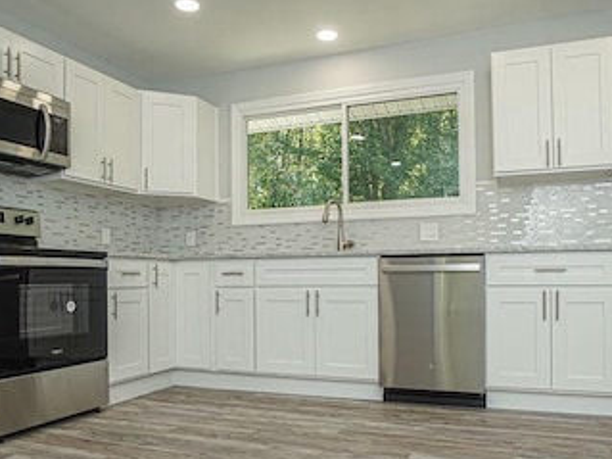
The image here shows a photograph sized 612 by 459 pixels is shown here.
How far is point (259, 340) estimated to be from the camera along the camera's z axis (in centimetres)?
385

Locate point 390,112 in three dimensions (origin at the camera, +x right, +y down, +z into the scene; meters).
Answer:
(0.66, -0.89, 4.29)

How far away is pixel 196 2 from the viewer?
3583mm

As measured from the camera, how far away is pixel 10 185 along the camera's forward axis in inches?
141

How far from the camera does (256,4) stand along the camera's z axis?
360cm

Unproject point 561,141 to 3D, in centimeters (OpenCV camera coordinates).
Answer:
(160, -54, 344)

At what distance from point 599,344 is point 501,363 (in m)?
0.54

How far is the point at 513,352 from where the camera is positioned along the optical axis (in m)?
3.19

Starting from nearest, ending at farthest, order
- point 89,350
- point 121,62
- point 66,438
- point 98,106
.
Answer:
point 66,438 < point 89,350 < point 98,106 < point 121,62

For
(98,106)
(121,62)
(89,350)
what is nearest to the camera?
(89,350)

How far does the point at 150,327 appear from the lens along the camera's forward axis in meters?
3.85

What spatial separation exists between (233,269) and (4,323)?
1.59 meters

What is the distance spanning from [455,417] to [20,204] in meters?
3.03

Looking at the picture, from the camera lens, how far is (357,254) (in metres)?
3.60

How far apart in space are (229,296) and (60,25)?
218 cm

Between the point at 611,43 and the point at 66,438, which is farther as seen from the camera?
the point at 611,43

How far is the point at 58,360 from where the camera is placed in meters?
3.02

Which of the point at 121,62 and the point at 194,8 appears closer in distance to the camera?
the point at 194,8

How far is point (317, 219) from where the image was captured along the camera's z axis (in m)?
4.38

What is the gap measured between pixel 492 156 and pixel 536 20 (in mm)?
948

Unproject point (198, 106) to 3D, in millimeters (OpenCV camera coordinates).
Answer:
(-856, -973, 4544)

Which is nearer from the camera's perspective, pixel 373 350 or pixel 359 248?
pixel 373 350

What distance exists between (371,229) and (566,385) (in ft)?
5.75
